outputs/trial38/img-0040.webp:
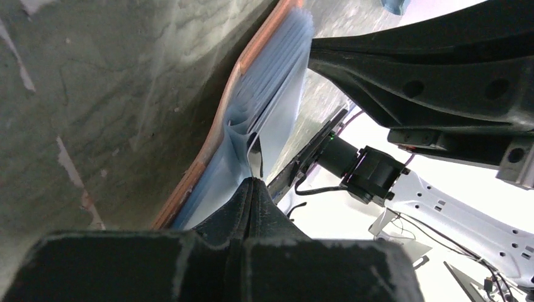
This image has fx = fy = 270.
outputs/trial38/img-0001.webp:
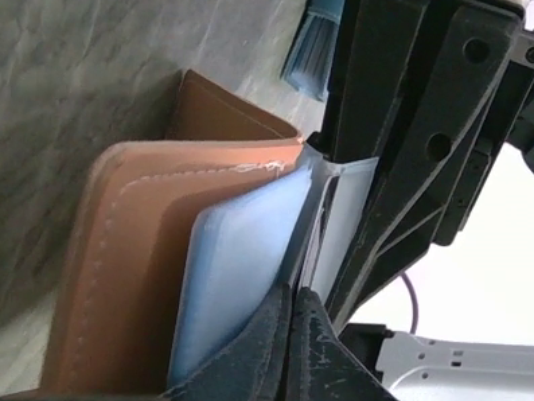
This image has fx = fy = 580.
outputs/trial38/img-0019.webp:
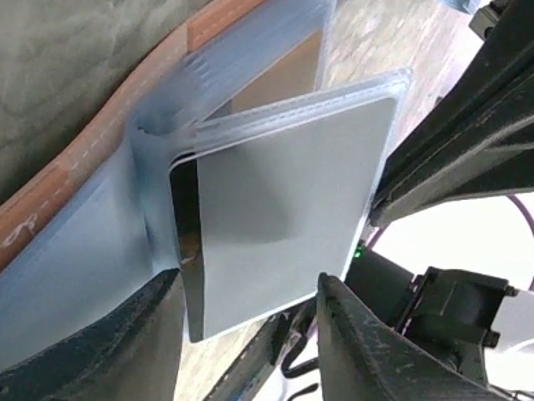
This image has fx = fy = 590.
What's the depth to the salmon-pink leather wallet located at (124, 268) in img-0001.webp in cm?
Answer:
~10.3 centimetres
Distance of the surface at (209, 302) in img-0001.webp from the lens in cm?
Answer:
~11.4 centimetres
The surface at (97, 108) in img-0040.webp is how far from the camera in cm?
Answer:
~8.1 centimetres
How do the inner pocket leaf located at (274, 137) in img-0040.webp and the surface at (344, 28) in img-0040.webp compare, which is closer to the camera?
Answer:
the inner pocket leaf located at (274, 137) in img-0040.webp
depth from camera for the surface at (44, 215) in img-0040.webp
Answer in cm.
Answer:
~8.7 centimetres
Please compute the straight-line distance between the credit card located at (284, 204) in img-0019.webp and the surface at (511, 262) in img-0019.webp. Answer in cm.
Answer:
~67.4 centimetres
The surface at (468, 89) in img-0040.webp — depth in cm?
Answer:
~10.4 centimetres
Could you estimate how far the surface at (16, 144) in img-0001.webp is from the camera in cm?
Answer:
~13.5 centimetres
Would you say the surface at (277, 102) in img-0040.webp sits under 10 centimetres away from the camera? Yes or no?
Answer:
no
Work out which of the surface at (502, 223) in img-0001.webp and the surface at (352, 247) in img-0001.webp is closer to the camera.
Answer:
the surface at (352, 247) in img-0001.webp
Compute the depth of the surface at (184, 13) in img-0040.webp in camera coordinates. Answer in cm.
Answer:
~8.8 centimetres
